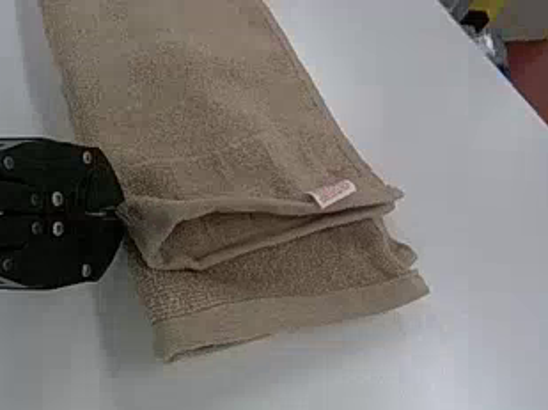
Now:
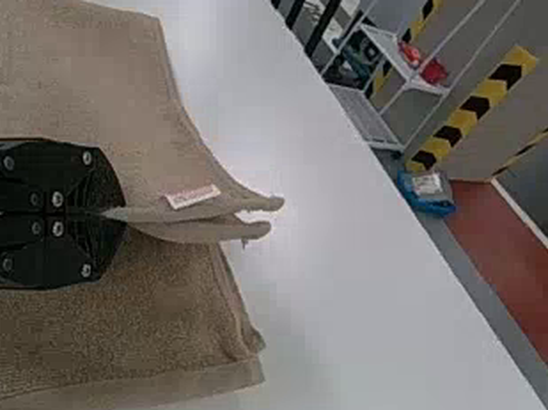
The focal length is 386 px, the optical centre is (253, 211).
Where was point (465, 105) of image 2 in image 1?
out of view
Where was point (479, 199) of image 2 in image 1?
[541, 59]
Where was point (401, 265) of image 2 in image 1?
[444, 67]
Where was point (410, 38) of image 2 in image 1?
out of view
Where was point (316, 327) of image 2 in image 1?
[359, 117]
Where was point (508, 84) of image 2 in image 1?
out of view
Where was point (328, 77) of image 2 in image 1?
out of view
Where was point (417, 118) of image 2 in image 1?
out of view
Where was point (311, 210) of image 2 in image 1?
[345, 22]
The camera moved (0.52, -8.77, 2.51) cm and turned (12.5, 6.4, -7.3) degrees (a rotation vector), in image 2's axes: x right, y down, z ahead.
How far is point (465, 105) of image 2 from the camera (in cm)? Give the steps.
Match in image 1: out of view, so can't triangulate
Estimated depth ≈ 200.6 cm
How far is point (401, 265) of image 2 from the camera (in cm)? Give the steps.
Match in image 1: (444, 67)
Lens distortion: small
Corrected for the turn = (444, 67) rotated by (-12.5, -6.4, 7.3) degrees = (395, 181)
Shift in y = 181 - 265 = -84 px
Pixels from centre = 181 - 211 = -30 px
Depth = (focal length * move down - pixels from centre * move ahead) / shift = (386 * (-8.77) - (-30) * 2.51) / (-84) = (-3385.22 - (-75.3)) / (-84) = -3309.92 / (-84) = 39.4 cm
